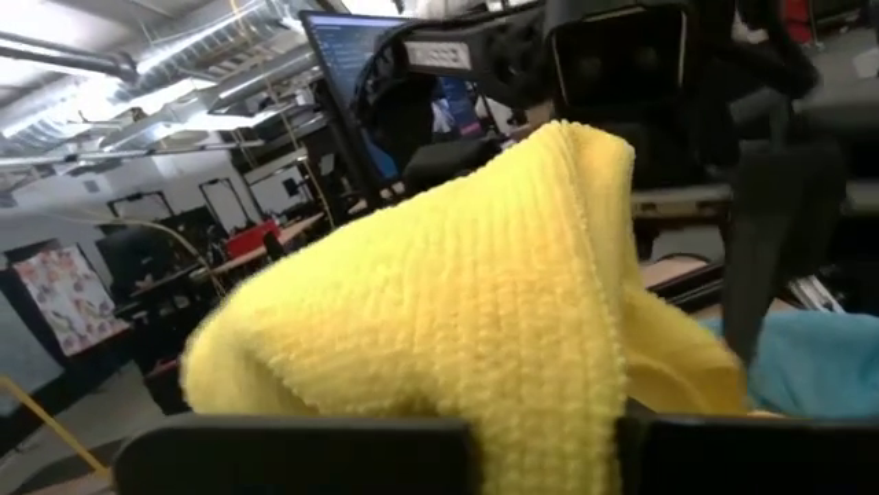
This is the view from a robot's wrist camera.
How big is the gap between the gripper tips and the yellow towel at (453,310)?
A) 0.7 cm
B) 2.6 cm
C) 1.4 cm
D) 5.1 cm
D
